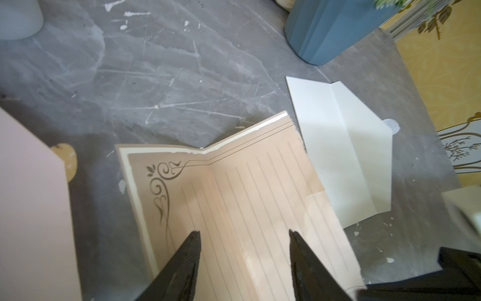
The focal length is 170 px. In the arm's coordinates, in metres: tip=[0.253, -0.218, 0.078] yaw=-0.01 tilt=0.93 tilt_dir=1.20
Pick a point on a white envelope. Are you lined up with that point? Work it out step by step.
White envelope: at (346, 136)
Going straight down, the gripper lands at: (216, 234)
Error right in the image ~ 0.232 m
Error up in the image ~ 0.133 m
Image right, in the arm's axes = (cos(yaw), sin(yaw)) = (cos(-0.01), sin(-0.01)) = (1.000, -0.010)
Image up, in the arm's axes = (-sin(yaw), cos(yaw)) = (0.010, 1.000)
Move = error right * image right + error up * image up = 0.232 * (1.000, -0.010) + 0.133 * (0.010, 1.000) = (0.233, 0.131) m
Goal = tip + move = (0.253, -0.218) + (0.233, 0.131) = (0.486, -0.087) m
Distance to move = sqrt(0.233**2 + 0.131**2) = 0.267 m
Lined up (within 0.02 m)? 0.267 >= 0.02, so no
